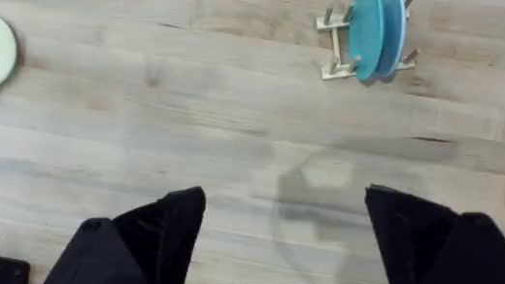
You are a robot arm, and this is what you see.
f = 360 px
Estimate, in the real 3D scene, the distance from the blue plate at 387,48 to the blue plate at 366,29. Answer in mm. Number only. 46
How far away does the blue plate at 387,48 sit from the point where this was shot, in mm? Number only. 400
